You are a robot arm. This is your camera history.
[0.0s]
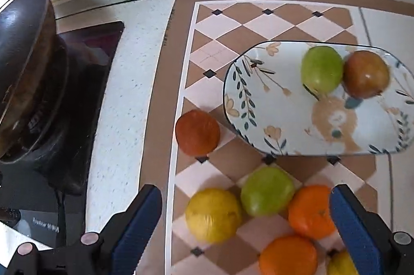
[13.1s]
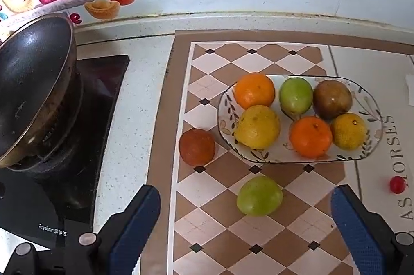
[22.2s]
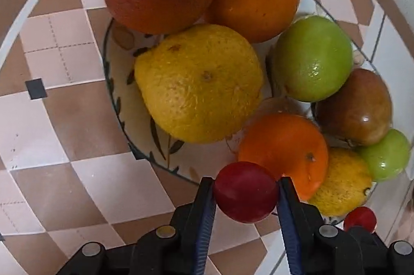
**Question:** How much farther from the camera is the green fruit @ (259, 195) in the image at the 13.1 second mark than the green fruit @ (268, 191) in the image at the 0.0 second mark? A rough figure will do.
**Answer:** 6 centimeters.

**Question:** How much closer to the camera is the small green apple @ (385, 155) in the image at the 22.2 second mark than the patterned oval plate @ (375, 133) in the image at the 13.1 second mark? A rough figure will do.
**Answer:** 19 centimeters.

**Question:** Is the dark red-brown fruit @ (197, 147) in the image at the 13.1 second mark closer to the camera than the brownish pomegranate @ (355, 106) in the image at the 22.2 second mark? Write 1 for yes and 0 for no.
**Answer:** 0

